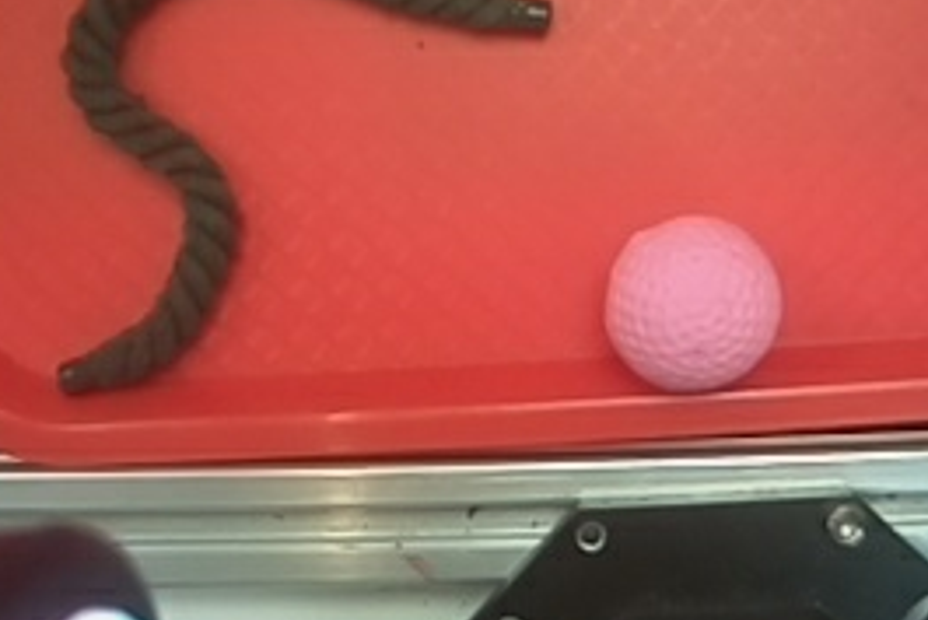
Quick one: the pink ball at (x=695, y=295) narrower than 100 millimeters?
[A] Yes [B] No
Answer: A
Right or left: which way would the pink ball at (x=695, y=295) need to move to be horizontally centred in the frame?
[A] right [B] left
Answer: B
